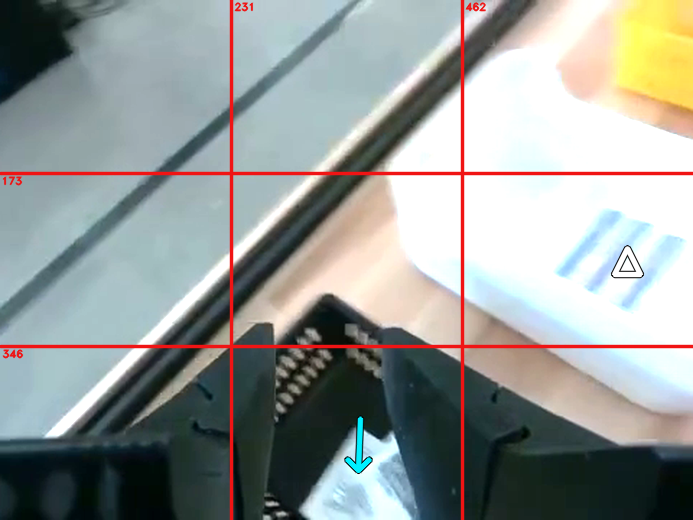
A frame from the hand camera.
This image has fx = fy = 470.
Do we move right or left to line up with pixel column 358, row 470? Right.
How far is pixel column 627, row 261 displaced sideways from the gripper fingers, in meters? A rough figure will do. 0.19 meters right.
